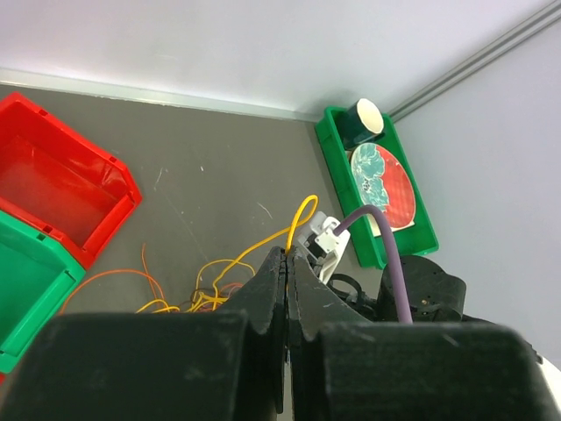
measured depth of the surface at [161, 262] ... 19.5 inches
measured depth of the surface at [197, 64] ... 22.1 inches
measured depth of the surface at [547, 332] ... 28.1 inches
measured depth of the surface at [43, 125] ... 15.9 inches
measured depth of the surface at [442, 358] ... 1.2 inches
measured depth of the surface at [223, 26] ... 19.8 inches
